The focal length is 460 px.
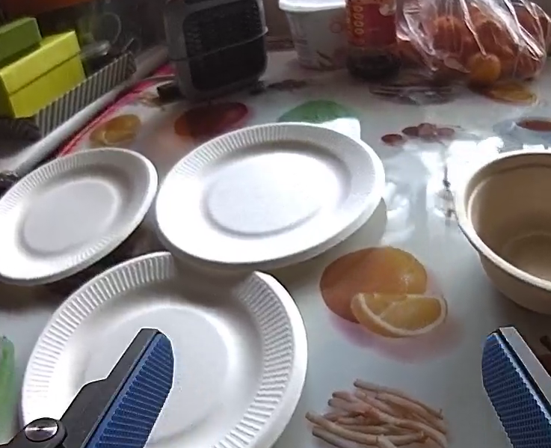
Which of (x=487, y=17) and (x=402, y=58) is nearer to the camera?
(x=487, y=17)

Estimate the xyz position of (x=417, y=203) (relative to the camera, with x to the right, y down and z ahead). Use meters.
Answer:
(0.103, -0.014, 0.324)

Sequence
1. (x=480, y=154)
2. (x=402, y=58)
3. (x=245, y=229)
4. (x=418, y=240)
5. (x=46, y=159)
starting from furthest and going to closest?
1. (x=46, y=159)
2. (x=402, y=58)
3. (x=480, y=154)
4. (x=245, y=229)
5. (x=418, y=240)

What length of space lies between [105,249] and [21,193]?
0.16 meters

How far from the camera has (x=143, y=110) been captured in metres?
0.55

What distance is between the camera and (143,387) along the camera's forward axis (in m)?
0.10

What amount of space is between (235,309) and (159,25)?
0.74 m

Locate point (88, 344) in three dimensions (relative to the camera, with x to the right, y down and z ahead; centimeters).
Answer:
(-12.0, 7.6, 27.0)

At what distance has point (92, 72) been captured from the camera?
0.68 metres

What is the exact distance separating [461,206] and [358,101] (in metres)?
0.27

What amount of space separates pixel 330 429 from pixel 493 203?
16.8cm

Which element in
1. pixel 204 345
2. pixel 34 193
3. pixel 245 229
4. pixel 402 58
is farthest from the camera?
pixel 402 58

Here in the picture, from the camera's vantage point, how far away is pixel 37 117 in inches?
21.57

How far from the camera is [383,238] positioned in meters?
0.30

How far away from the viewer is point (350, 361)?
0.23m

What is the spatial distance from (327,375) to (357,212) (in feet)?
0.38

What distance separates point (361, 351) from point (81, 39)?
2.419 feet

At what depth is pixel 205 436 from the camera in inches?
8.23

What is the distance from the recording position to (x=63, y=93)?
2.060ft

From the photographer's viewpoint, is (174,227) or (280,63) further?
(280,63)

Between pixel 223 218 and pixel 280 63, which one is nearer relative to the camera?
pixel 223 218

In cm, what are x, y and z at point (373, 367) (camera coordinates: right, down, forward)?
(5.0, 7.5, 22.8)

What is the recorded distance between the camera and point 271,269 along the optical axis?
0.30 meters
